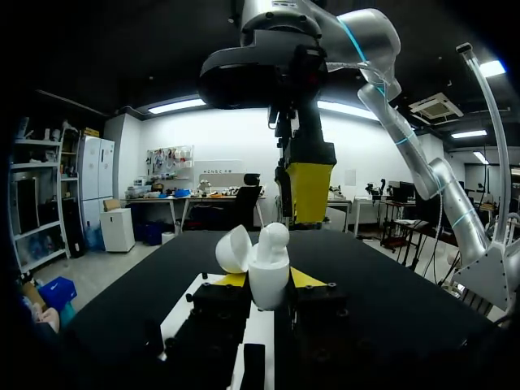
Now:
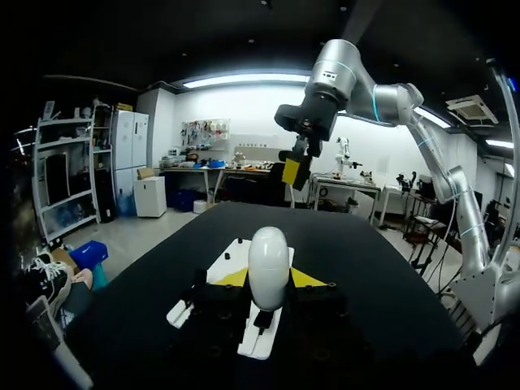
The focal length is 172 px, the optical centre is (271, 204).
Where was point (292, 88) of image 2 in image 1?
[254, 110]
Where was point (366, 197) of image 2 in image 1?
[338, 212]
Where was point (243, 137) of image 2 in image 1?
[207, 164]
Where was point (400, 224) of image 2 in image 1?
[375, 233]
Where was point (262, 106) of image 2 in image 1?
[226, 130]
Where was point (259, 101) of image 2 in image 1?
[222, 126]
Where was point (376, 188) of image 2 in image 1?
[347, 201]
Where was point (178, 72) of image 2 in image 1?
[144, 97]
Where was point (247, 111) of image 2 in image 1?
[210, 137]
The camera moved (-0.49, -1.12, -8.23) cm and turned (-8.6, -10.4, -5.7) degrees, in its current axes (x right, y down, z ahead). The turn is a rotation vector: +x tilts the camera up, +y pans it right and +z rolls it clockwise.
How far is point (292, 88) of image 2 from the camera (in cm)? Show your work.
Same point in image 1: (254, 110)
Lens distortion: too large to triangulate
Depth ≈ 273.0 cm
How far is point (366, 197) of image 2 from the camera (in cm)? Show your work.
Same point in image 1: (338, 212)
Lens distortion: too large to triangulate
Depth ≈ 290.8 cm
